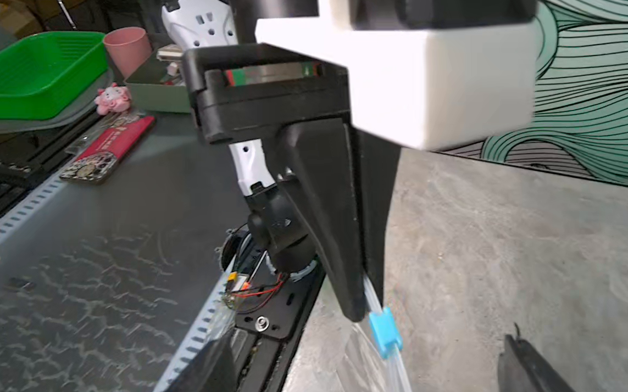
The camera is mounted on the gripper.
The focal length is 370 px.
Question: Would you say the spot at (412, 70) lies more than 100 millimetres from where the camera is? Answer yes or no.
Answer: No

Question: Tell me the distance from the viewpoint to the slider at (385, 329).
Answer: The camera is 142 millimetres from the slider at (385, 329).

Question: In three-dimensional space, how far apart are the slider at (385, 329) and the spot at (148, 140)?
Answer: Straight line: 712 millimetres.

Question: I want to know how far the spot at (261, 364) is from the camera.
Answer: Roughly 455 millimetres from the viewpoint.

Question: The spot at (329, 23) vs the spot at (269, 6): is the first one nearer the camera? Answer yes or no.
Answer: Yes

